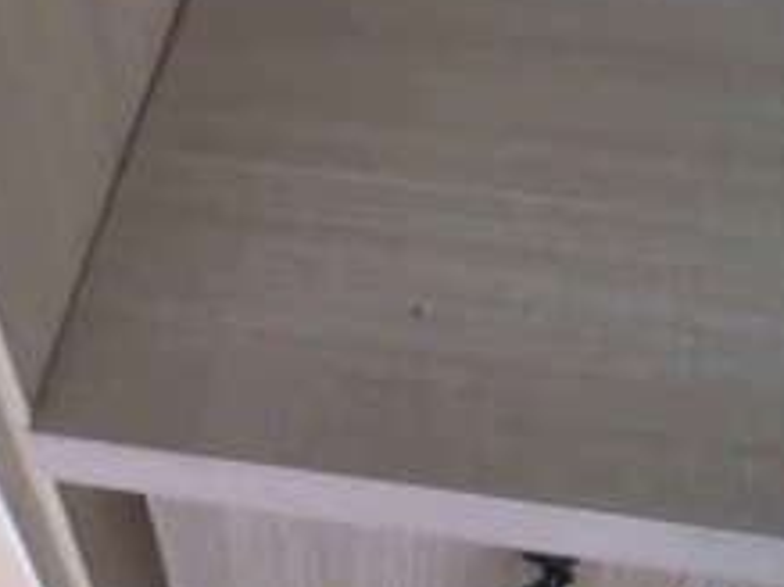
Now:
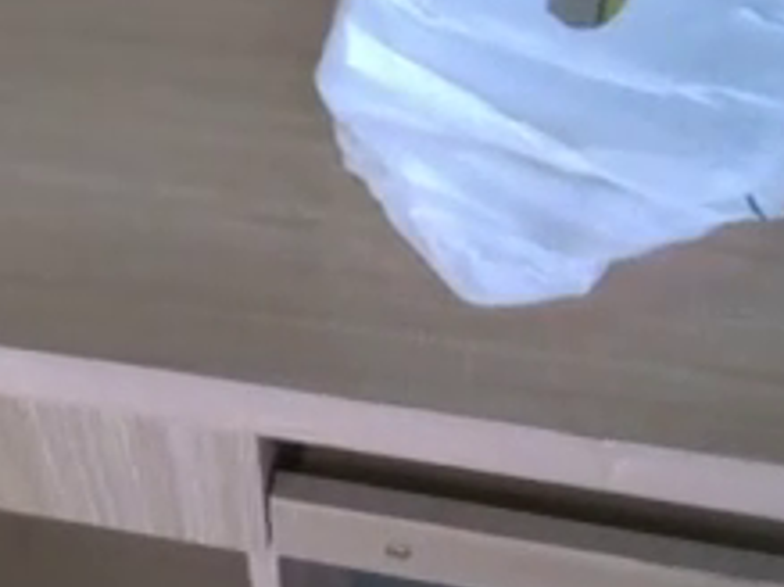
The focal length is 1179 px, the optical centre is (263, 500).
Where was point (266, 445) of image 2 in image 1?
out of view
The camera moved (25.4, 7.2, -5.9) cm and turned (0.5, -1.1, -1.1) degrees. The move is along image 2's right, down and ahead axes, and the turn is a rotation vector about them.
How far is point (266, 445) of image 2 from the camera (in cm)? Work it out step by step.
In image 1: out of view, so can't triangulate
Estimated depth ≈ 46.5 cm
